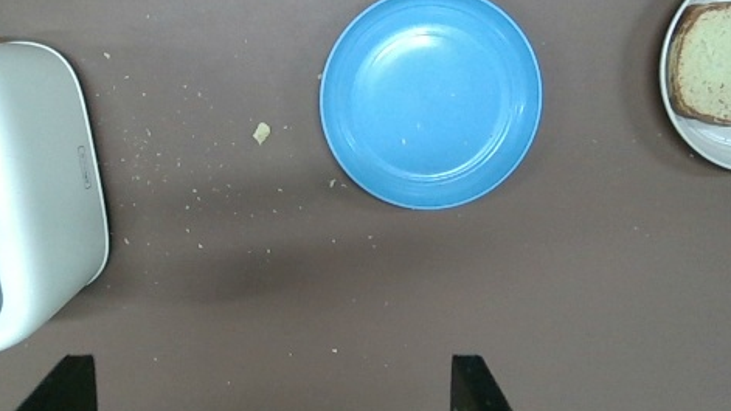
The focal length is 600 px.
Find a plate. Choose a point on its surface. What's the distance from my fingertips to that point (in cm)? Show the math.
Where the fingertips would meet: at (276, 367), depth ≈ 16.4 cm
Plate: at (430, 93), depth ≈ 54.7 cm
Forward = object depth − fingertip depth = 54.7 − 16.4 = 38.3 cm
Right of the fingertips ≈ 11.6 cm
Down from the fingertips ≈ -10.4 cm
Straight-line distance = √(forward² + right² + down²) = √(38.3² + 11.6² + (-10.4)²) = 41.3 cm
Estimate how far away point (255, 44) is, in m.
0.549
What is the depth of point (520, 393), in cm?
59.8
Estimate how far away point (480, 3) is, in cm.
52.4
